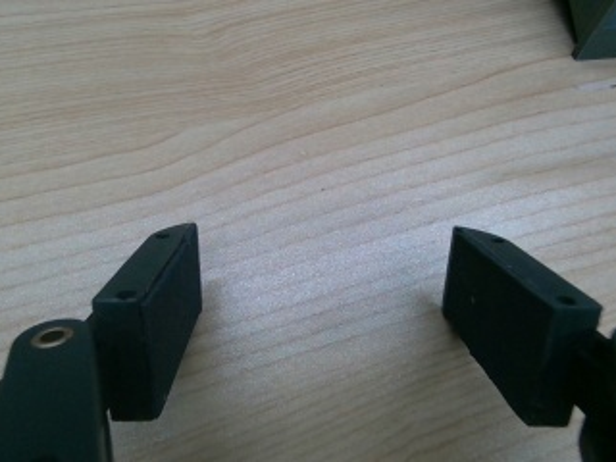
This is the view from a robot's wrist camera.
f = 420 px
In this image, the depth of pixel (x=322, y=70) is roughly 15 cm.
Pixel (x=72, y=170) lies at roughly 13 cm from the camera.
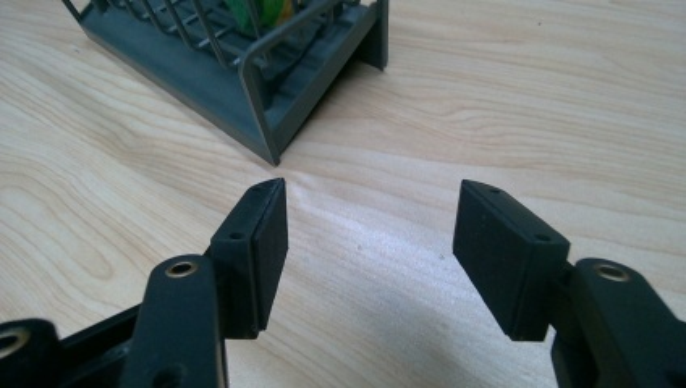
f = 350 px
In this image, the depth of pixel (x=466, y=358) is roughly 12 cm.
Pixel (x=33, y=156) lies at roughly 21 cm from the camera.
